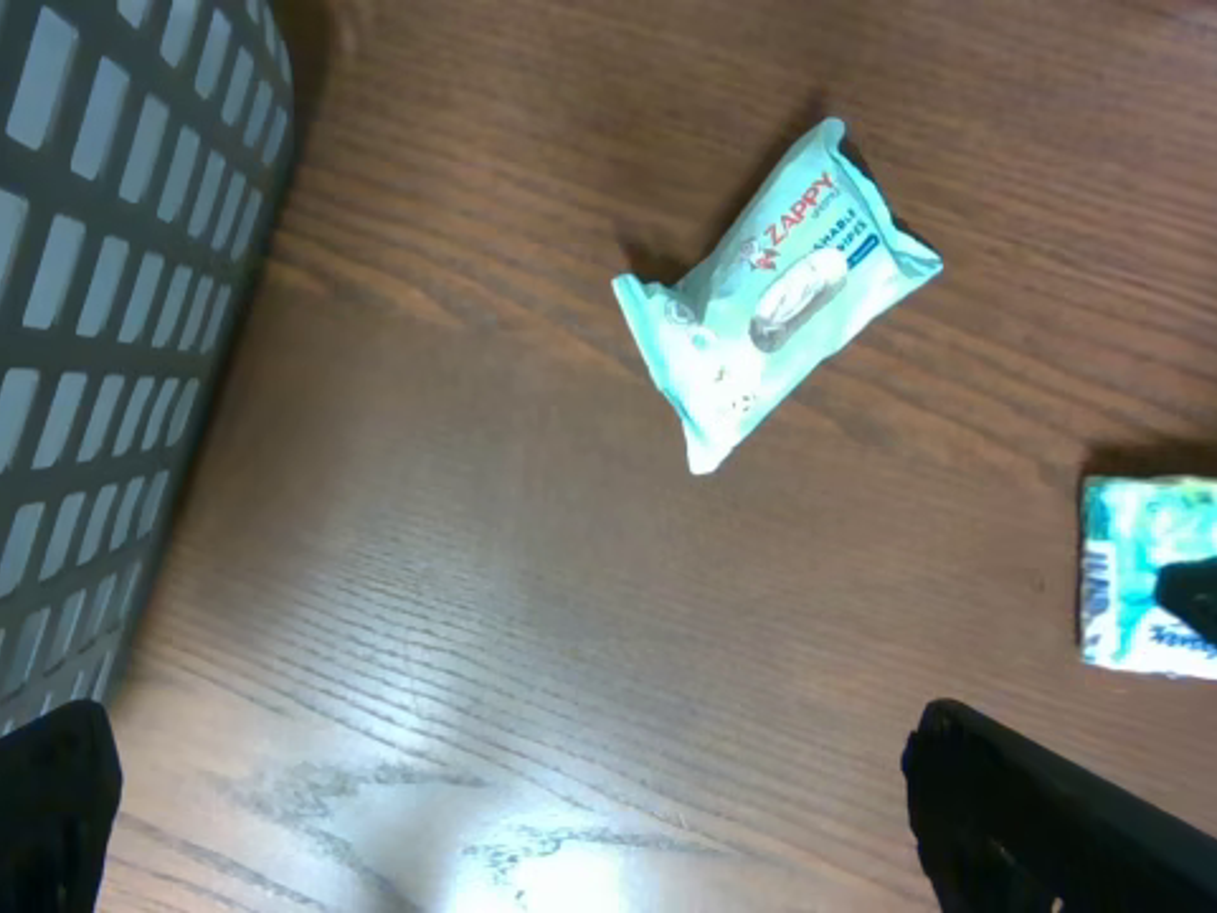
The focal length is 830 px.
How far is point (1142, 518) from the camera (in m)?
0.309
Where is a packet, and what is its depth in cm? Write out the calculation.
Pixel: (815, 265)
Edge pixels: (655, 381), (886, 207)
Apparent size = √((886 − 655)² + (381 − 207)²) = 289 px
True size ≈ 10.4 cm
Depth = focal length × true size ÷ apparent size = 830 × 10.4 ÷ 289 = 29.9 cm
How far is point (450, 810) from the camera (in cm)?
35.4
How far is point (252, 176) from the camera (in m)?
0.294
